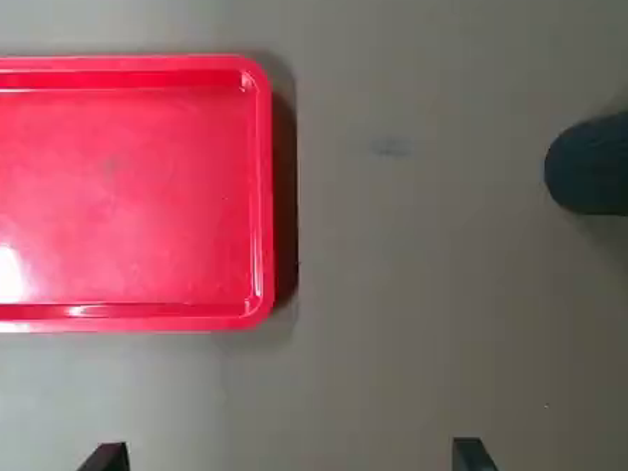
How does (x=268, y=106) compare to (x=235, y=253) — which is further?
(x=235, y=253)

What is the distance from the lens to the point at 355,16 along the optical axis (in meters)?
0.551

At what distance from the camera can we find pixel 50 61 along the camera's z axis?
0.524 metres

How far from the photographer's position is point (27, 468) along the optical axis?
22.84 inches

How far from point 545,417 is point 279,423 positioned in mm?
287

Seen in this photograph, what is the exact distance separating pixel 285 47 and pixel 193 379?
0.355m

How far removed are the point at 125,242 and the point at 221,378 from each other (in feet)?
0.567

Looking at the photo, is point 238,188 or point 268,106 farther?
point 238,188

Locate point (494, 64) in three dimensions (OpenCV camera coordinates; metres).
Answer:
(0.183, -0.173, 0.554)

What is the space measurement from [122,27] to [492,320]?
481 mm

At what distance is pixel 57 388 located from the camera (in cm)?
57.5

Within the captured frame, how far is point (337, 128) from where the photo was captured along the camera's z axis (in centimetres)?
55.8

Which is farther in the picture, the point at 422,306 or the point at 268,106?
the point at 422,306

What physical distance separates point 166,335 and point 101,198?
156 millimetres

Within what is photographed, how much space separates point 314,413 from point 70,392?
0.259 m

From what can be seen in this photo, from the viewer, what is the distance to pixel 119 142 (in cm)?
55.8

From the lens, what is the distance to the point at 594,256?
567mm

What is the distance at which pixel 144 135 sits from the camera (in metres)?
0.557

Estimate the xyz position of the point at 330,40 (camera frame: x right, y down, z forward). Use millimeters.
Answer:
(17, -195, 552)

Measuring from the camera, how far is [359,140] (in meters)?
0.559

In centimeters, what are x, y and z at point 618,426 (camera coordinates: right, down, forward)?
(33.2, 20.8, 57.9)
